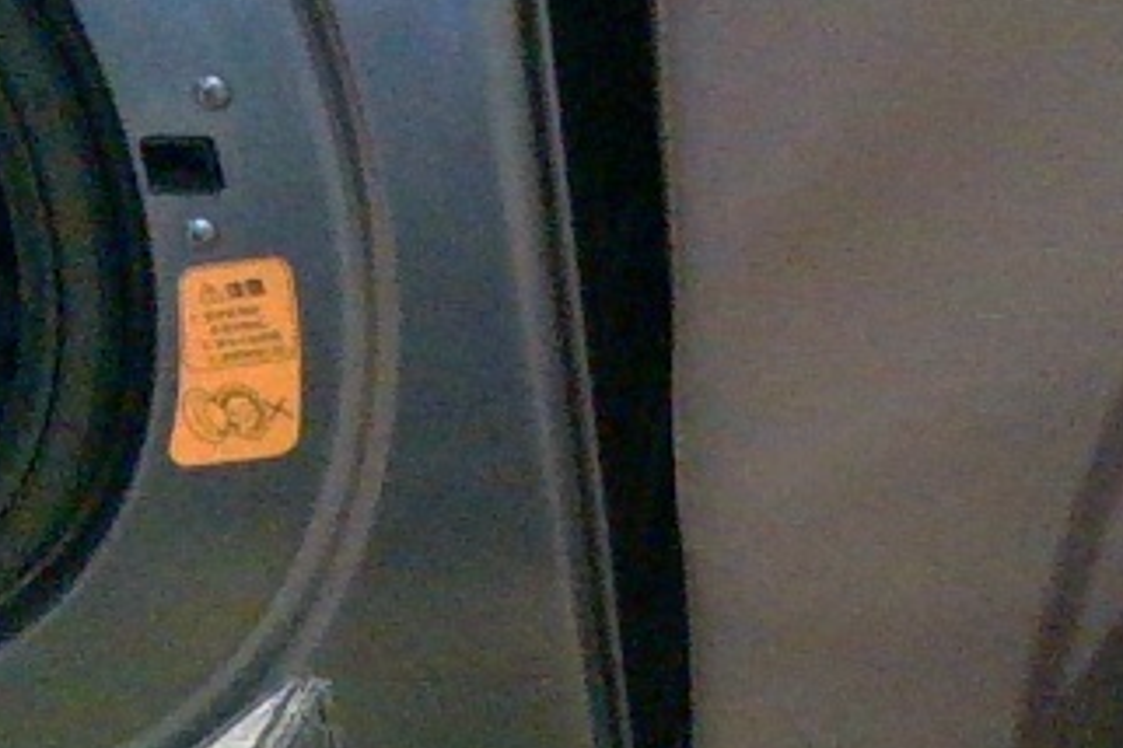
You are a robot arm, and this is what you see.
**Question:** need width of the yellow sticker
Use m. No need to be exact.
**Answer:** Around 0.03 metres

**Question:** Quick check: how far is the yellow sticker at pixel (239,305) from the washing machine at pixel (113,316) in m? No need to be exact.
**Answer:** Around 0.04 metres

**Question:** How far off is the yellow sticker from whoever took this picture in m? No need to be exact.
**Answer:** Around 0.36 metres

